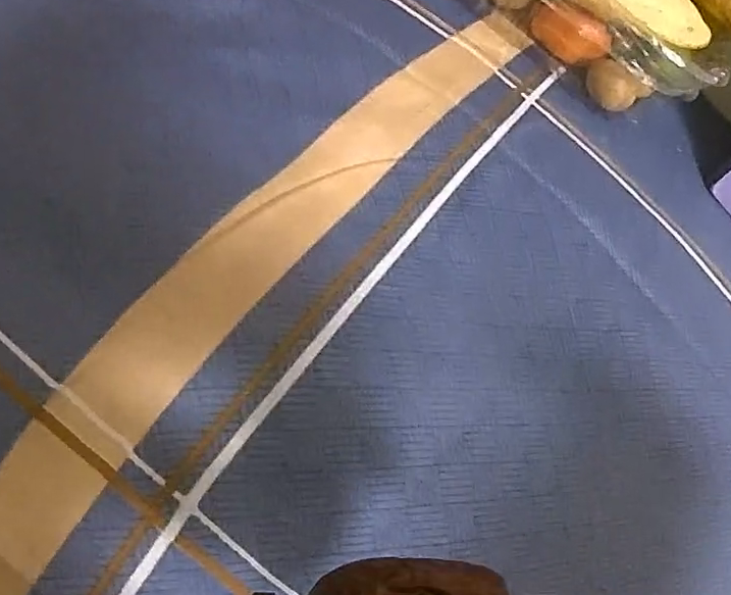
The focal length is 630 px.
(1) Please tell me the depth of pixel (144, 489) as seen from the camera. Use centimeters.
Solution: Close to 14.1 centimeters.
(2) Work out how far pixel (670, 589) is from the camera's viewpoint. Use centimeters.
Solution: It's 18.2 centimeters away.
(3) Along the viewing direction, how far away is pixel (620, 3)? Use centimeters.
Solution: The depth is 24.9 centimeters.
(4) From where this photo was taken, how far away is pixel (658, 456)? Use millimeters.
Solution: Pixel (658, 456) sits about 204 millimeters away.
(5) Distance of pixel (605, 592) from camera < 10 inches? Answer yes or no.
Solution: Yes.
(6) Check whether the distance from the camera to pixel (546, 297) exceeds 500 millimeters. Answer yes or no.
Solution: No.
